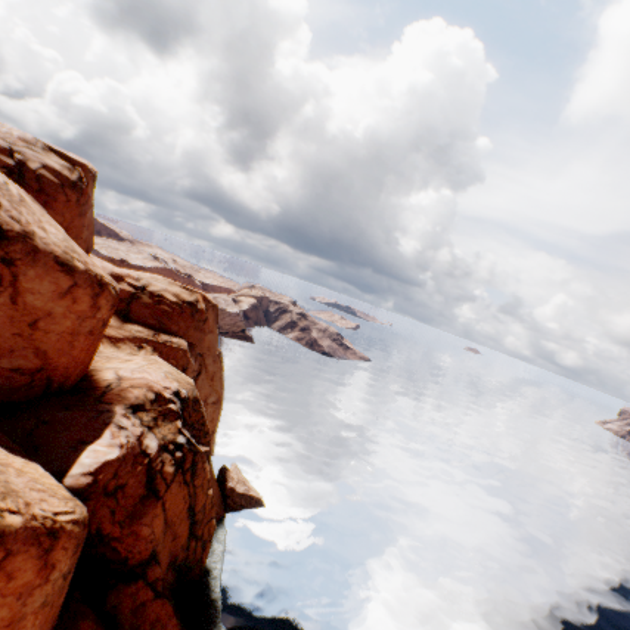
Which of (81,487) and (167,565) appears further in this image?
(167,565)

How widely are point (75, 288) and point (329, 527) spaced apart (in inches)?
1435

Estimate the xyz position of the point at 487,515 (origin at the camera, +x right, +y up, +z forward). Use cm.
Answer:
(2632, -3071, 6665)

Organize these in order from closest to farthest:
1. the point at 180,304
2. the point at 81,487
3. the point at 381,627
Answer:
the point at 81,487 < the point at 381,627 < the point at 180,304

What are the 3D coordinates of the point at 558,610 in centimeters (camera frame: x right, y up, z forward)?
(2736, -3320, 4722)

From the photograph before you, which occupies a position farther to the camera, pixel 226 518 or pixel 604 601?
pixel 604 601

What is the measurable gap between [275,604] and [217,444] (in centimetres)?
2865

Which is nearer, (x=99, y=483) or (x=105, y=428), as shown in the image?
(x=99, y=483)

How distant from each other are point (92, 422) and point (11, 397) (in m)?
4.65

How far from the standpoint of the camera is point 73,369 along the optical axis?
30.6m

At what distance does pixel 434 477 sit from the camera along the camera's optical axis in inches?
2970

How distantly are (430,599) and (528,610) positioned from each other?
498 inches

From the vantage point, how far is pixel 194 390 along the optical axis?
35498 millimetres

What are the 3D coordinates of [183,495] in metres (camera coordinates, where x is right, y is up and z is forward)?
(-8.72, -12.21, 30.96)

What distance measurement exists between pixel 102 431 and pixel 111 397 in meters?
3.91

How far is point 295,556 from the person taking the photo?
142 feet

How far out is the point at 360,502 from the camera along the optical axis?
5860cm

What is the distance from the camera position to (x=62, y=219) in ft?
115

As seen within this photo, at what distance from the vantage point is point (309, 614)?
36318 mm

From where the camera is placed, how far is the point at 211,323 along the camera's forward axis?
57.1 metres

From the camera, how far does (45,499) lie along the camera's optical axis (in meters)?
20.2

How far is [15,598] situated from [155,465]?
35.6ft

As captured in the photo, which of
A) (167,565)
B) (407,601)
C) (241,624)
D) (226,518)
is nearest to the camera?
(167,565)
